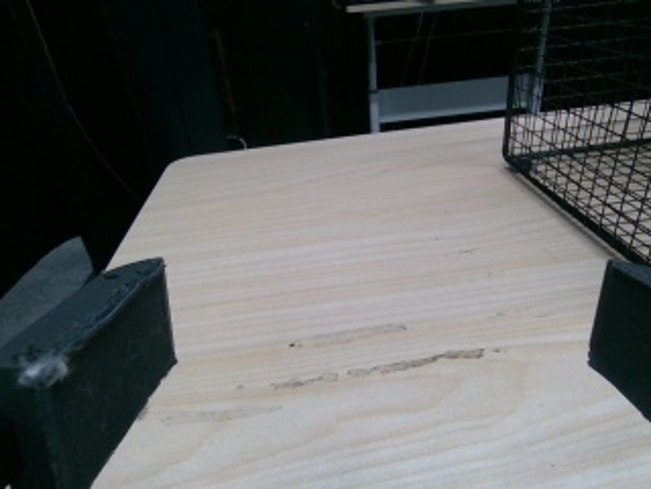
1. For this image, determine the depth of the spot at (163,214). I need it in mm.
I'd estimate 368 mm.
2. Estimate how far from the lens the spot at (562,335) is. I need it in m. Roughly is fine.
About 0.20 m from the camera.
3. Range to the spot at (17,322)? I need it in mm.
Somewhere near 1579 mm.
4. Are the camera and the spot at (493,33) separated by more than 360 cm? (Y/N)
N
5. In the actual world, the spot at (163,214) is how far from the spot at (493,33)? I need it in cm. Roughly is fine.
It's about 208 cm.
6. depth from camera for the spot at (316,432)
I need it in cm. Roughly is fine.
Looks like 17 cm.
